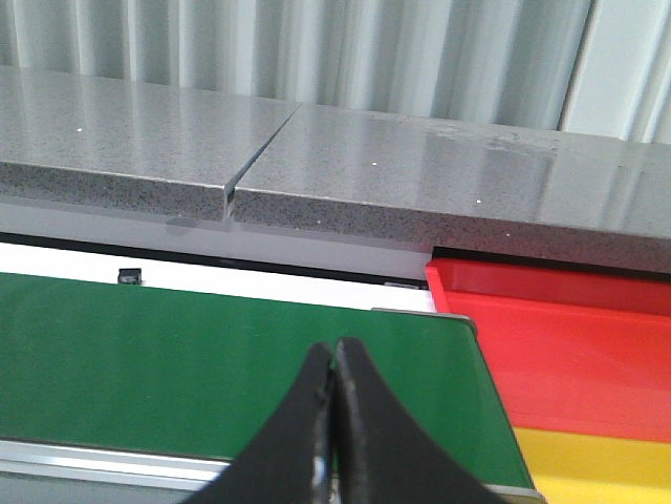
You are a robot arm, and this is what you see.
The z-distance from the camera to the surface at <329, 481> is 67 mm.
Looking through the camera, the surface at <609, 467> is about 341 mm away.
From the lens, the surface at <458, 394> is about 306 mm away.
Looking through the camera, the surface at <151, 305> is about 359 mm away.
